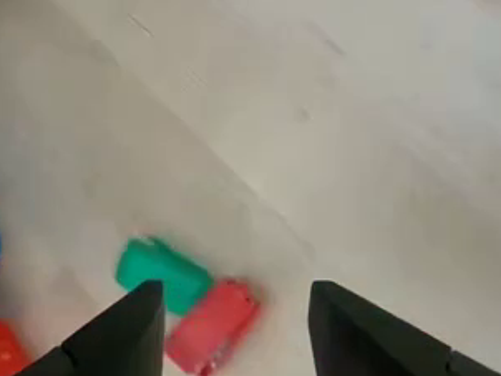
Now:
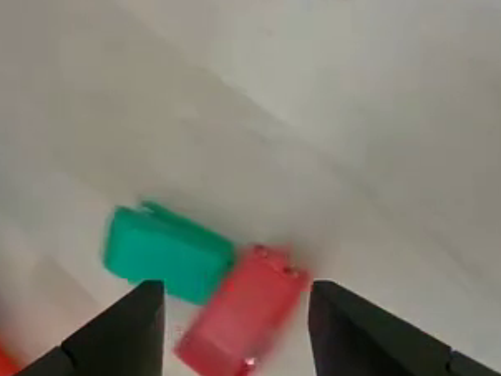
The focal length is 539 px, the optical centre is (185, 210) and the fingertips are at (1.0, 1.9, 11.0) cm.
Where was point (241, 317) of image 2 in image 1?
[210, 326]
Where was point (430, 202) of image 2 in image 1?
[349, 262]
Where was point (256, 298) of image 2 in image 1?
[223, 317]
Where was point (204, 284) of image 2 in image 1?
[187, 302]
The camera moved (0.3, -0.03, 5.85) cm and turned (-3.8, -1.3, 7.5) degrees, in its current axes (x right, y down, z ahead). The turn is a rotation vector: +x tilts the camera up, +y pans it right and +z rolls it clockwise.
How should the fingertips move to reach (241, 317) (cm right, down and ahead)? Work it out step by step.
Same point in image 1: (210, 326)
Lens distortion: small
Corrected for the turn = (210, 326) rotated by (3.8, 1.3, -7.5) degrees = (234, 284)
Parallax in y = 284 - 317 = -33 px
Pixels from centre = 284 - 210 = 74 px
Depth = (focal length * move down - pixels from centre * move ahead) / parallax = (539 * (-0.03) - 74 * 5.85) / (-33) = (-16.17 - 432.9) / (-33) = -449.07 / (-33) = 13.6 cm
Right of the camera = (x - centre x) * depth / focal length = (241 - 185) * 13.6 / 539 = 1.4 cm
Down from the camera = (y - centre y) * depth / focal length = (317 - 210) * 13.6 / 539 = 2.7 cm
From the fingertips = (right, down, depth) - fingertips = (1.4, 2.7, 13.6) - (1.0, 1.9, 11.0) = (0.4, 0.8, 2.6) cm
Between the fingers? no
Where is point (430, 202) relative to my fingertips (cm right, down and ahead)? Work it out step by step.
Same point in image 1: (349, 262)
Lens distortion: small
Corrected for the turn = (349, 262) rotated by (3.8, 1.3, -7.5) degrees = (365, 204)
Parallax in x = 365 - 430 = -65 px
Pixels from centre = 365 - 185 = 180 px
Depth = (focal length * move right - pixels from centre * move ahead) / parallax = (539 * 0.3 - 180 * 5.85) / (-65) = (161.7 - 1053) / (-65) = -891.3 / (-65) = 13.7 cm
Right of the camera = (x - centre x) * depth / focal length = (430 - 185) * 13.7 / 539 = 6.2 cm
Down from the camera = (y - centre y) * depth / focal length = (202 - 210) * 13.7 / 539 = -0.2 cm
From the fingertips = (right, down, depth) - fingertips = (6.2, -0.2, 13.7) - (1.0, 1.9, 11.0) = (5.2, -2.1, 2.7) cm
Between the fingers? no
